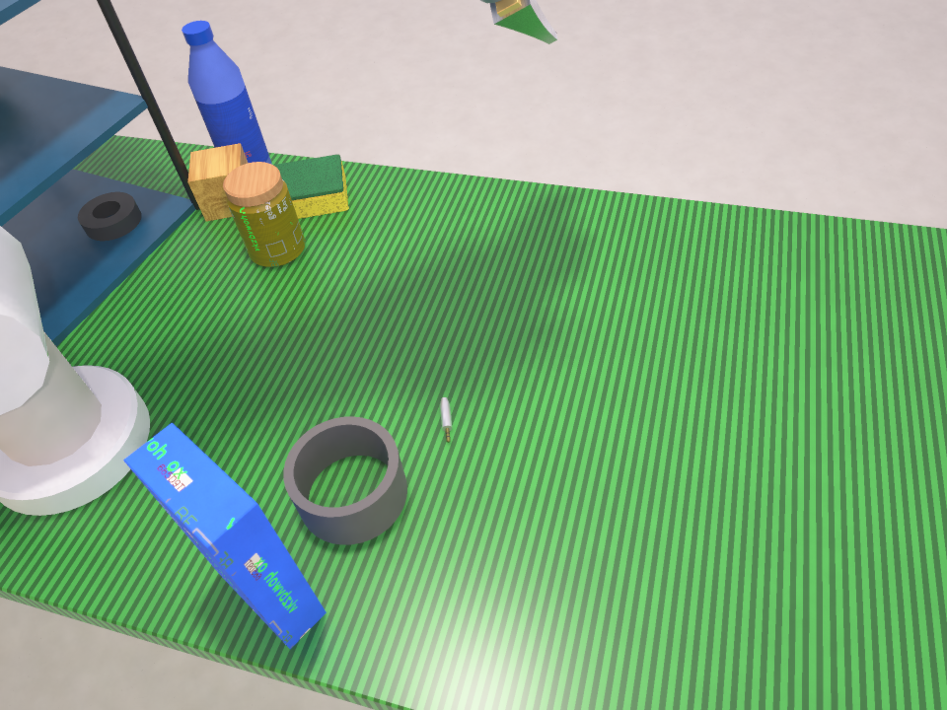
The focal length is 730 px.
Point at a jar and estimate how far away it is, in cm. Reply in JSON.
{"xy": [264, 214], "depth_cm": 74.9}
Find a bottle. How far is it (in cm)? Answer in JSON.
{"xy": [222, 95], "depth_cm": 82.4}
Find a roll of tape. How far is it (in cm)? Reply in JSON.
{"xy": [112, 224], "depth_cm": 83.6}
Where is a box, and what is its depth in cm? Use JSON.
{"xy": [228, 532], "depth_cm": 41.6}
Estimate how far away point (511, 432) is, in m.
0.647
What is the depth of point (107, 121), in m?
0.752
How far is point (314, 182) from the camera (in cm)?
84.7
